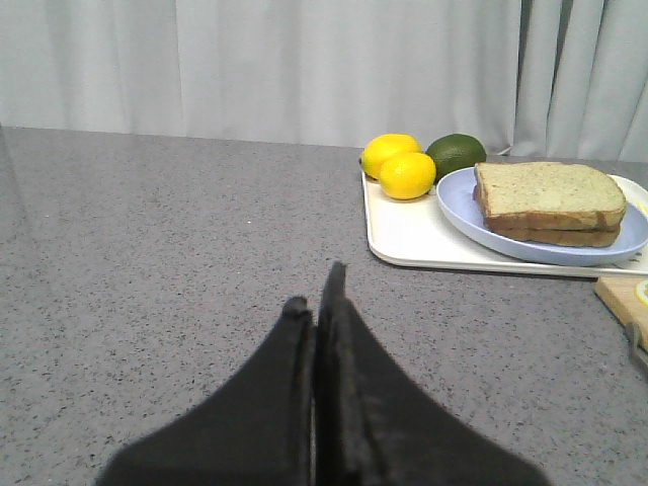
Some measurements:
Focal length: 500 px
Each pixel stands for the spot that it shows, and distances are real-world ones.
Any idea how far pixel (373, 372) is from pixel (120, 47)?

77.3 cm

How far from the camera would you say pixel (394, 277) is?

47.1 cm

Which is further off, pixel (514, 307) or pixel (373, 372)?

Pixel (514, 307)

